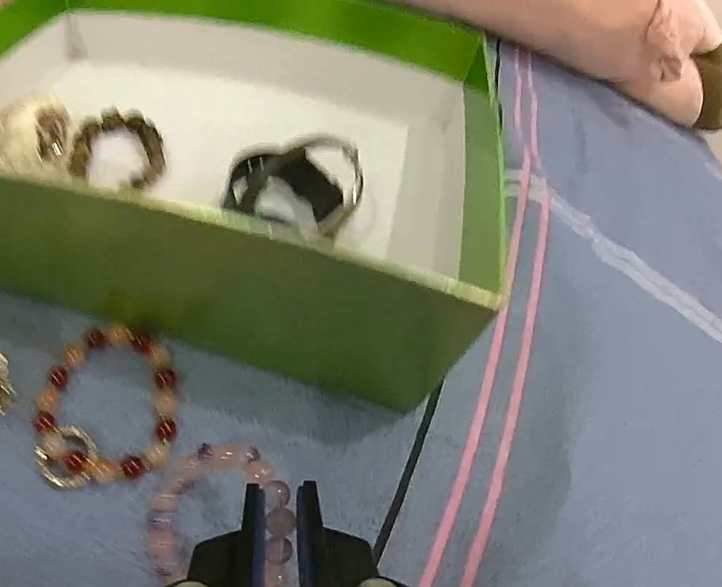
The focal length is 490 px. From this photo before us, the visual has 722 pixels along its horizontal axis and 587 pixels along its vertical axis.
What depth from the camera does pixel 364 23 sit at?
0.843 feet

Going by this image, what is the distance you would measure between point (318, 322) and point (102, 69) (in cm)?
26.7

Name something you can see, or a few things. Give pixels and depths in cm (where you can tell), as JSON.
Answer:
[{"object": "green box", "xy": [165, 270], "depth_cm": 14.2}, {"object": "pink bead bracelet", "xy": [205, 500]}, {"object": "thin black cable", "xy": [408, 474]}]

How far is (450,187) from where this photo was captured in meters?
0.241

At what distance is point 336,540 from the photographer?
0.296 ft

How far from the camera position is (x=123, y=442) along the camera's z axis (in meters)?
0.148

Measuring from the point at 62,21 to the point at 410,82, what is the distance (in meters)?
0.238

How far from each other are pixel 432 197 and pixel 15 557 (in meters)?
0.251

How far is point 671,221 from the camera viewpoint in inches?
13.53

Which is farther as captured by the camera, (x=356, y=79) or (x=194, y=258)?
(x=356, y=79)

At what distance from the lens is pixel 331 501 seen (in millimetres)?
155

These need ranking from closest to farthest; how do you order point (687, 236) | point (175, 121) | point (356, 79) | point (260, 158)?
1. point (260, 158)
2. point (175, 121)
3. point (356, 79)
4. point (687, 236)

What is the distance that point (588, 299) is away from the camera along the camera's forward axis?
0.824ft

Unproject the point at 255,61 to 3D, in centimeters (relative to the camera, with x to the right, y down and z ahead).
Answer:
(-6.1, -15.0, 28.2)

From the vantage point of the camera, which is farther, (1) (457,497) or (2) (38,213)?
(1) (457,497)

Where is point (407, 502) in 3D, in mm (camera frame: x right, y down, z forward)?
(18, 73, 162)

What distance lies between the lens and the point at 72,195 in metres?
0.120

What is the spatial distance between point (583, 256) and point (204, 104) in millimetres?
241
